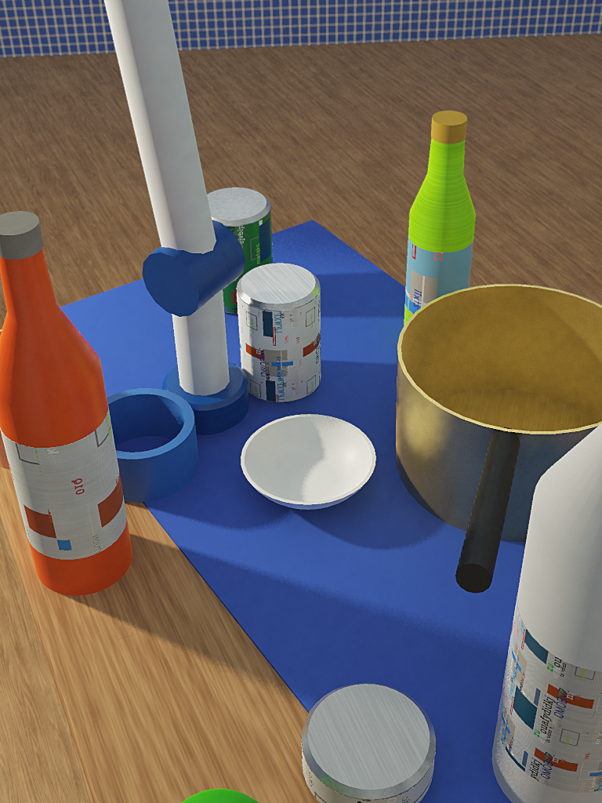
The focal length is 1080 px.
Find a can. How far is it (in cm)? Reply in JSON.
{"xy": [280, 332], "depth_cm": 94.5}
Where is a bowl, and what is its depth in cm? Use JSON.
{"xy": [308, 460], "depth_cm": 93.2}
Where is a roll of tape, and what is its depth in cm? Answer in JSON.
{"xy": [162, 462], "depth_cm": 88.2}
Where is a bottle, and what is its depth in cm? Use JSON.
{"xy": [57, 426], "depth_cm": 72.4}
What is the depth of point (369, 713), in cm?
69.7
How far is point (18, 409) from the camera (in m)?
0.715
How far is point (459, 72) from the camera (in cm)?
365.4
